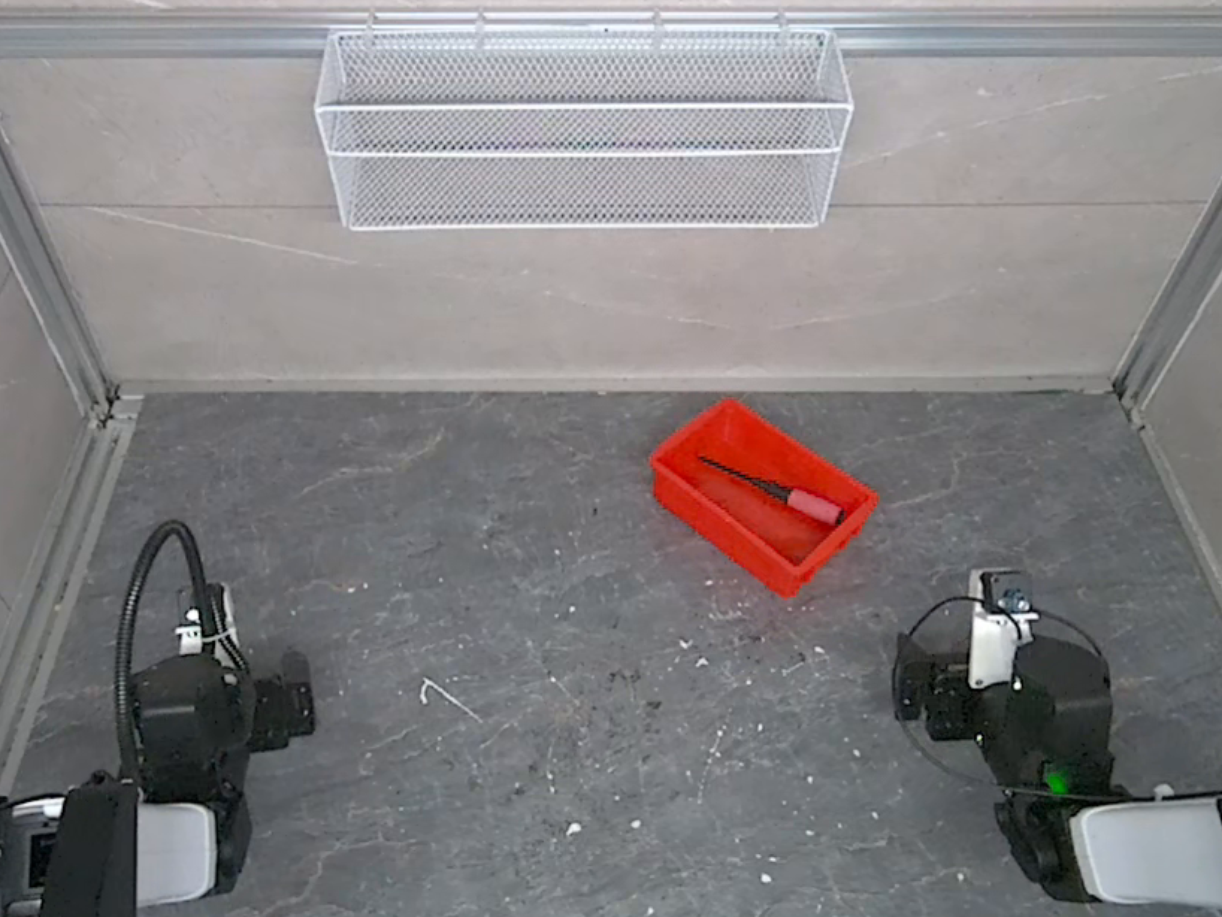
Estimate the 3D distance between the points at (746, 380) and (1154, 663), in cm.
51.1
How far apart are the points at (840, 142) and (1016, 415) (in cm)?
47.4
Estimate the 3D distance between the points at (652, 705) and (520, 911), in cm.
21.3
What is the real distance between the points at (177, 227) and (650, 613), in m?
0.619
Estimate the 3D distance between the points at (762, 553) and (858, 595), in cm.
11.4
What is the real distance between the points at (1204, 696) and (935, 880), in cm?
32.9
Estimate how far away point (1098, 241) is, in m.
1.127
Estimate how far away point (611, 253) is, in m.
1.131
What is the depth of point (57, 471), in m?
1.221
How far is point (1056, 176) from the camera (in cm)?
106.9
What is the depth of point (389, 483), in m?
1.155
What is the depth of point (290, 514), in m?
1.122
